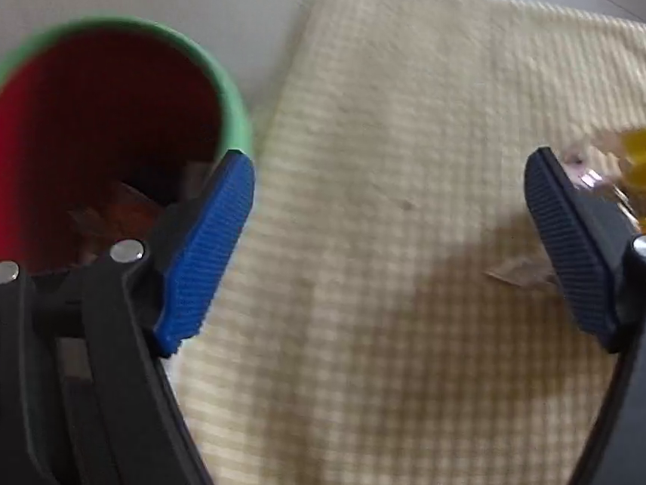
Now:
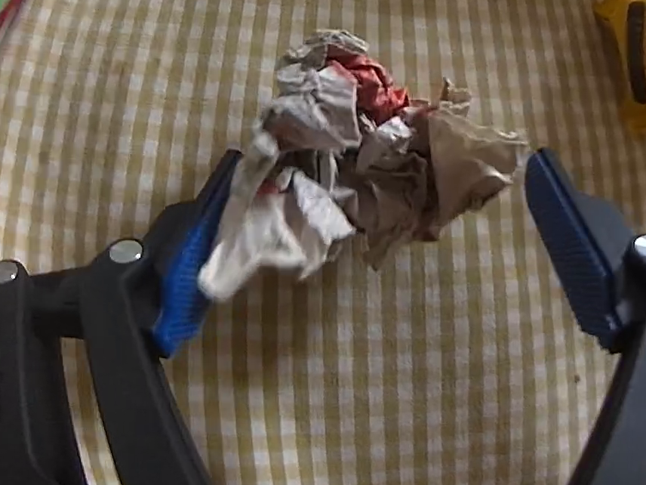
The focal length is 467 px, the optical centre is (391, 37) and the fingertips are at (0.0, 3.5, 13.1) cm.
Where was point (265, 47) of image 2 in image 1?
[406, 276]
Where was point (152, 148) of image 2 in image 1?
[332, 335]
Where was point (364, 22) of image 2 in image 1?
[470, 259]
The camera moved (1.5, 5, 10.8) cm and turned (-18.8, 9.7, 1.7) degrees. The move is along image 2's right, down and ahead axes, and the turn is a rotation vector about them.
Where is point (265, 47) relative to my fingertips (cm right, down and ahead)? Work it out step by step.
In image 1: (406, 276)
Lens distortion: too large to triangulate
Depth ≈ 17.5 cm
Right of the camera ≈ -4.9 cm
Down from the camera ≈ 0.4 cm
From the fingertips = (right, down, depth) − fingertips = (-4.9, 0.4, 17.5) − (0.0, 3.5, 13.1) = (-4.9, -3.1, 4.4) cm
Between the fingers? no
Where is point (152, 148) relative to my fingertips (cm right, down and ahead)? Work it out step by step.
In image 1: (332, 335)
Lens distortion: too large to triangulate
Depth ≈ 14.6 cm
Right of the camera ≈ -8.5 cm
Down from the camera ≈ 3.9 cm
From the fingertips = (right, down, depth) − fingertips = (-8.5, 3.9, 14.6) − (0.0, 3.5, 13.1) = (-8.5, 0.4, 1.5) cm
Between the fingers? no
